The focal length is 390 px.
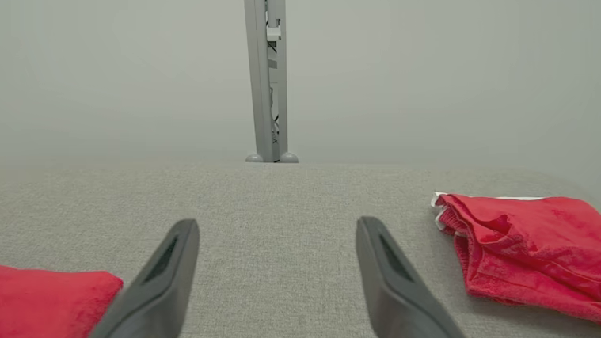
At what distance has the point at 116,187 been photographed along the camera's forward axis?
450 millimetres

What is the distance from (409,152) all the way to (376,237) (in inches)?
29.42

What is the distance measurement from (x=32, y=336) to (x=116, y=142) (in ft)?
2.158

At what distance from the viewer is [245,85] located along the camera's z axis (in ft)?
2.510

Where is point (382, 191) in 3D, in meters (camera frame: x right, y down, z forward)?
(0.091, 0.026, 0.450)

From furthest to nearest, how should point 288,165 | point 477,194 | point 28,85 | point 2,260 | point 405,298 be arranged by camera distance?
1. point 28,85
2. point 288,165
3. point 477,194
4. point 2,260
5. point 405,298

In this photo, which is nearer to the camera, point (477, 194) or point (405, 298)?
point (405, 298)

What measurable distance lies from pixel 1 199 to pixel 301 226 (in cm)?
35.6

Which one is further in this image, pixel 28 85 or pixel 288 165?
pixel 28 85

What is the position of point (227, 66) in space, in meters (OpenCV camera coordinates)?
(-0.141, -0.195, 0.748)

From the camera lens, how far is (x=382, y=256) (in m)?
0.092

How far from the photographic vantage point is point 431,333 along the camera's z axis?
7.2 centimetres

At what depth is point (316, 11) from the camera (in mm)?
704

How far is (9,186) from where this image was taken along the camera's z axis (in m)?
0.463

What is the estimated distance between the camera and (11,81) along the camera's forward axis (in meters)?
0.766

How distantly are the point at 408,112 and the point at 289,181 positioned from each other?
399 millimetres

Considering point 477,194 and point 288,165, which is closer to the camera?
point 477,194

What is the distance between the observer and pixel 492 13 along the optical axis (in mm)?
690

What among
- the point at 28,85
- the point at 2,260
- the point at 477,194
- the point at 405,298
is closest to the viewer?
the point at 405,298

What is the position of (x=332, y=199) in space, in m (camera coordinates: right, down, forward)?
(0.034, 0.034, 0.429)

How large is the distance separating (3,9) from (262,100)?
0.516 metres

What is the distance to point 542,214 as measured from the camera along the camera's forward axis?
1.117ft

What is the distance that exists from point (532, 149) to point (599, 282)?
0.591 metres
